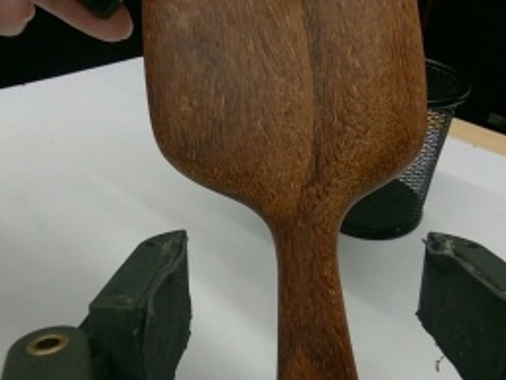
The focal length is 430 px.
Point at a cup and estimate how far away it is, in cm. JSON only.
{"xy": [384, 217], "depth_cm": 27.9}
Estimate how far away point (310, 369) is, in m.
0.11
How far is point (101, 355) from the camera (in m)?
0.07
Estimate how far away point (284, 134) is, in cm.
11.8
